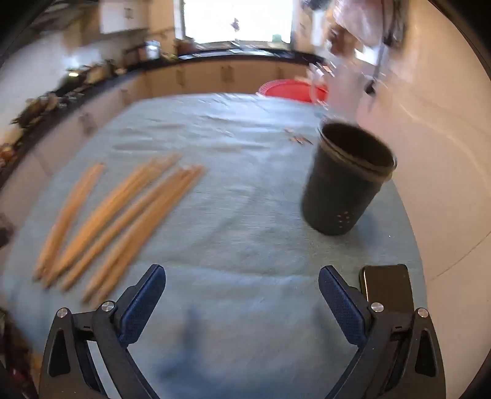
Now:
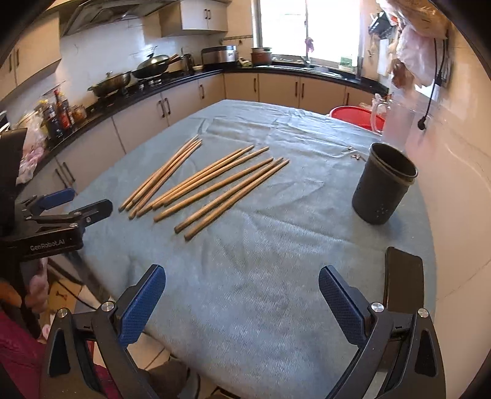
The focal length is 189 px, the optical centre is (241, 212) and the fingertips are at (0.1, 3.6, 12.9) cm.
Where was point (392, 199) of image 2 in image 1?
[359, 201]
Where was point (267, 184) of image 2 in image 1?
[177, 210]
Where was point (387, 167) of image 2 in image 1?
[350, 159]
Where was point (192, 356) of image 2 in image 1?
out of view
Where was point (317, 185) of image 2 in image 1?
[247, 194]
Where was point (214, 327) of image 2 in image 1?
out of view
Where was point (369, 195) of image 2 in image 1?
[326, 201]
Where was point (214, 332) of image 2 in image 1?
out of view
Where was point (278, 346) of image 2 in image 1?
out of view
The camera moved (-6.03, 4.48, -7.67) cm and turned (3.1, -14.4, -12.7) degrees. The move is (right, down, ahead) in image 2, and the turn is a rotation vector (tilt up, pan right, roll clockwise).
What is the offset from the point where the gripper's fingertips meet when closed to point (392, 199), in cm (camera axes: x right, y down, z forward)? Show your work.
In image 1: (359, 201)
Lens distortion: too large to triangulate
Depth by eye ~ 19.3 cm
Right of the camera ~ 20.3 cm
Down from the camera ~ -1.8 cm
Offset = (right, down, depth) - fingertips = (20.3, -1.8, 19.3) - (0.1, 3.6, 12.9) = (20.2, -5.4, 6.4) cm
If I closed now, would that point be between the fingertips? no
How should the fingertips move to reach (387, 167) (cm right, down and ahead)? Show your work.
In image 1: (350, 159)
Lens distortion: too large to triangulate
Depth by eye ~ 17.3 cm
Right of the camera ~ 17.8 cm
Down from the camera ~ -5.5 cm
Offset = (right, down, depth) - fingertips = (17.8, -5.5, 17.3) - (0.1, 3.6, 12.9) = (17.7, -9.1, 4.4) cm
If I closed now, would that point be between the fingertips? no
